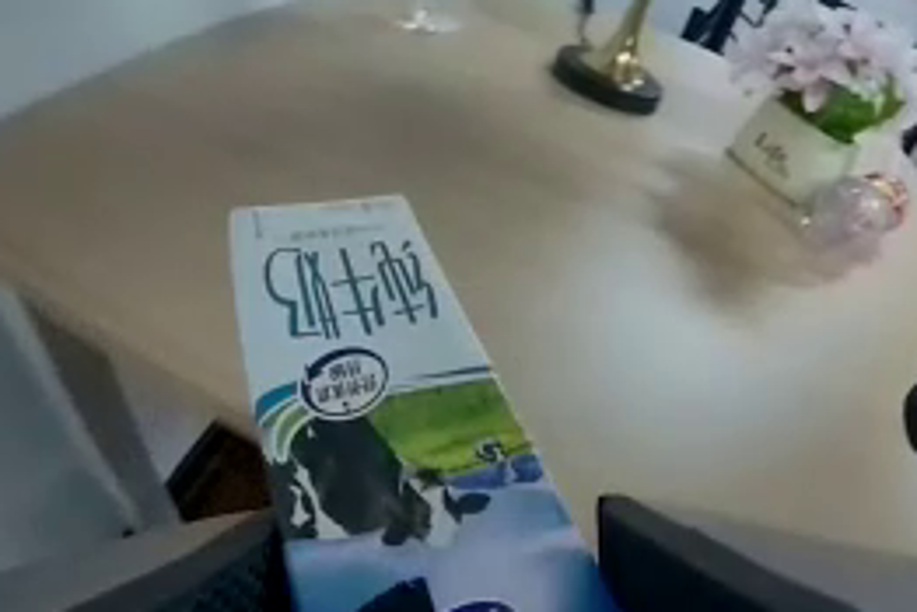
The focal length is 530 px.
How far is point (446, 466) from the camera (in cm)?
10.2
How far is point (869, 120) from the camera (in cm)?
38.9
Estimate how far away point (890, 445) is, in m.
0.250
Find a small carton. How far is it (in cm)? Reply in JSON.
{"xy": [449, 592], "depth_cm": 9.1}
